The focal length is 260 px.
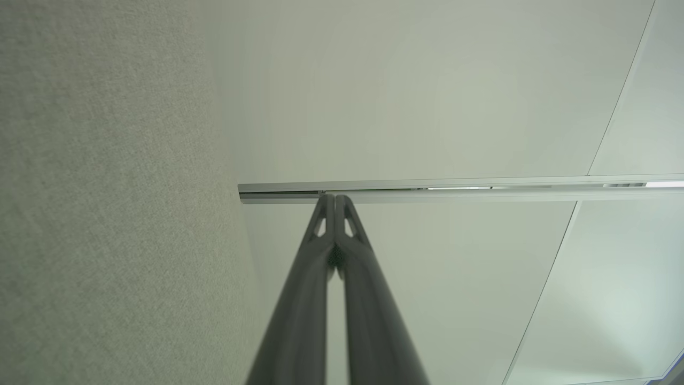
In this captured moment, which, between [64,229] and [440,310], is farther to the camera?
[440,310]

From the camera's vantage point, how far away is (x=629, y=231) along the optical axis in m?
0.73

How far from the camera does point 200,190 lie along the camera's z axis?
0.30 meters

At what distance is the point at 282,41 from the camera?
0.59 meters

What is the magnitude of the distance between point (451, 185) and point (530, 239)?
30.8 centimetres

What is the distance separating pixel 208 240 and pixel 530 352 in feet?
3.90

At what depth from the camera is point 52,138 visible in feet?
0.45

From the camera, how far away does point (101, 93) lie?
0.558 feet

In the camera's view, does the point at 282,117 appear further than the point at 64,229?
Yes

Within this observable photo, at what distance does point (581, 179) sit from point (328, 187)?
0.68 metres

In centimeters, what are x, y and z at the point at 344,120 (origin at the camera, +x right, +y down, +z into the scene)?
(0.8, -16.1, 67.1)

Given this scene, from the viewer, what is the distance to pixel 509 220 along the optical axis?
737 mm

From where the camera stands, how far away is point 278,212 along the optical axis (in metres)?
0.78

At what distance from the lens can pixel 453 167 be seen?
27.32 inches

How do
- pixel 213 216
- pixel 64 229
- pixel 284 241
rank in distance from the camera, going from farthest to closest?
1. pixel 284 241
2. pixel 213 216
3. pixel 64 229

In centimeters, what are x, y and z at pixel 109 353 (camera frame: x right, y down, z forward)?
(-15.6, 11.4, 16.5)

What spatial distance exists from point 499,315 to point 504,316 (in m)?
0.02

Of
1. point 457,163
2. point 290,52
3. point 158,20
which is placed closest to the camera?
point 158,20

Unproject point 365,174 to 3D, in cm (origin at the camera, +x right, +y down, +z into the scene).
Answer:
(6.6, -2.7, 74.2)

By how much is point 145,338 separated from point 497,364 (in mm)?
1202

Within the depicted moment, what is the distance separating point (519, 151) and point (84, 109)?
2.610 feet

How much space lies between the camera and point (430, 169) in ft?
2.39

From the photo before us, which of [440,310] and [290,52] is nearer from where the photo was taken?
[290,52]
